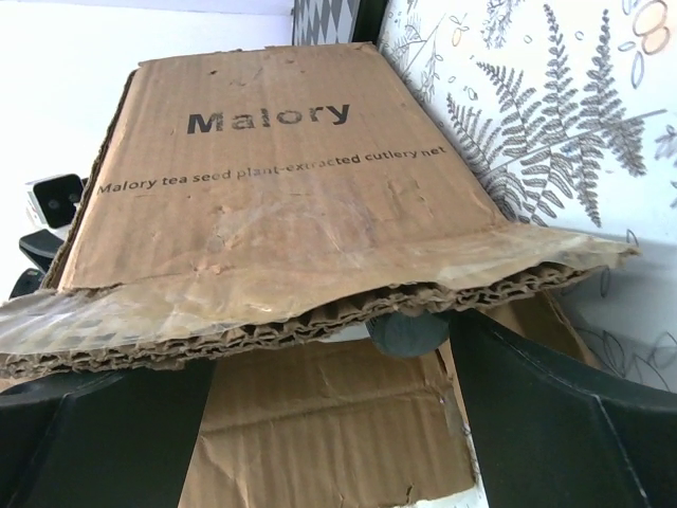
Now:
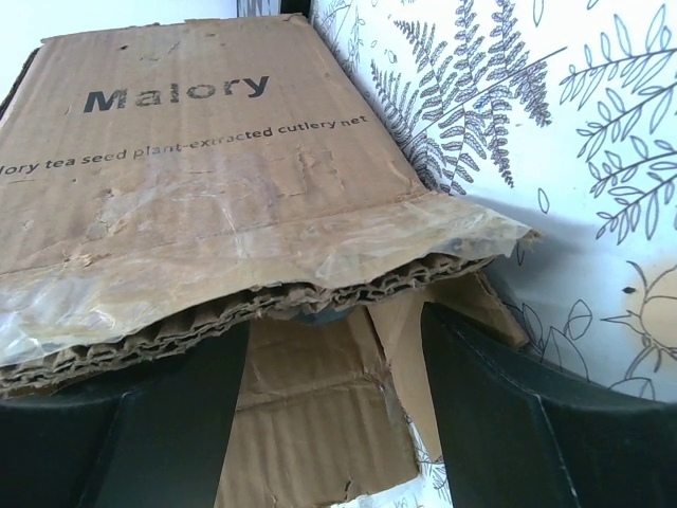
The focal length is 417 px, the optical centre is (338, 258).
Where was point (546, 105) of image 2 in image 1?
[640, 158]
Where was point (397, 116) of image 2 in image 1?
[473, 149]
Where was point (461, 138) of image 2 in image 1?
[546, 176]
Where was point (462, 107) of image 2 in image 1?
[549, 149]
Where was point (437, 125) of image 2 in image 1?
[519, 162]
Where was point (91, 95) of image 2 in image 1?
[191, 118]
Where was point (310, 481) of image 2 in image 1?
[374, 482]
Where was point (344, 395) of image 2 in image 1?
[406, 404]
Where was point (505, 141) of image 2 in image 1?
[594, 184]
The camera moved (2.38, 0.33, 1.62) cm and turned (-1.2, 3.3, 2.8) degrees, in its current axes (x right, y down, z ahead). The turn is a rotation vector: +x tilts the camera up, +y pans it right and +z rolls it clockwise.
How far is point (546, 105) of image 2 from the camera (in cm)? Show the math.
Same point in image 1: (640, 158)
Lens distortion: small
Corrected for the turn = (640, 158) rotated by (1.2, -3.3, -2.8) degrees = (601, 139)
Shift in x = 601 - 546 = 55 px
Pixels from centre = 601 - 338 = 263 px
Depth = (focal length * move right - pixels from centre * move ahead) / shift = (417 * 2.38 - 263 * 1.62) / 55 = (992.46 - 426.06) / 55 = 566.4 / 55 = 10.3 cm
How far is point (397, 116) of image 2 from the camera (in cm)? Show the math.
Same point in image 1: (473, 149)
Lens distortion: small
Corrected for the turn = (473, 149) rotated by (1.2, -3.3, -2.8) degrees = (442, 136)
Shift in x = 442 - 397 = 45 px
Pixels from centre = 442 - 338 = 104 px
Depth = (focal length * move right - pixels from centre * move ahead) / shift = (417 * 2.38 - 104 * 1.62) / 45 = (992.46 - 168.48) / 45 = 823.98 / 45 = 18.3 cm
